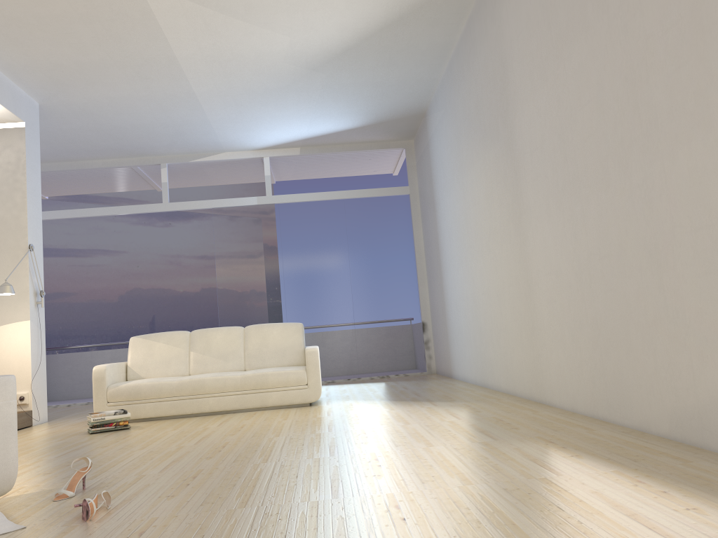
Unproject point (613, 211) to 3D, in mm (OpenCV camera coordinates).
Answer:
(1382, -314, 3372)

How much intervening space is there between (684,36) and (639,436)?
1.90 m

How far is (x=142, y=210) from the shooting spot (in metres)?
9.26

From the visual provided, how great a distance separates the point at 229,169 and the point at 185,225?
5.33 meters

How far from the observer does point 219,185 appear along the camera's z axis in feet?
53.4

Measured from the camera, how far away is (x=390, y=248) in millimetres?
9436

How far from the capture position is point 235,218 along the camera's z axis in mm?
9350

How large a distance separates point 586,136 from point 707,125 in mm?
1126

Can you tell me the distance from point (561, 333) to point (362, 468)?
6.45ft

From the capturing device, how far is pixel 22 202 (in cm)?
662

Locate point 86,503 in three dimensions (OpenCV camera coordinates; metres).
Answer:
(-1.04, 0.90, 2.38)

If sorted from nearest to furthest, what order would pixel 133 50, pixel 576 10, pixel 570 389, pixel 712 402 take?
pixel 712 402
pixel 576 10
pixel 570 389
pixel 133 50

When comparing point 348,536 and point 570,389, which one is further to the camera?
point 570,389

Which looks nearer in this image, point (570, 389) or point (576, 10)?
point (576, 10)

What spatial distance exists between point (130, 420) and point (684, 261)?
5016 millimetres

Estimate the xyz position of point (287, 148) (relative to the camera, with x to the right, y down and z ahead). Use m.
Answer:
(-1.09, -1.84, 9.49)

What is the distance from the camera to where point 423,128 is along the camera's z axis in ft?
28.6

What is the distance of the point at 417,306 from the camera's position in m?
9.36

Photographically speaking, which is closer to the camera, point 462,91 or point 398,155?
point 462,91

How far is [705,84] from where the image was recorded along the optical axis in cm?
252

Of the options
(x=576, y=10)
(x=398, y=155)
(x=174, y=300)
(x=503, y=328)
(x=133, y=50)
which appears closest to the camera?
(x=576, y=10)

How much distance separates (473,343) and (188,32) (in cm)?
426

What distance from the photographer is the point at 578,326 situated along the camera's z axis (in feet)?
13.0
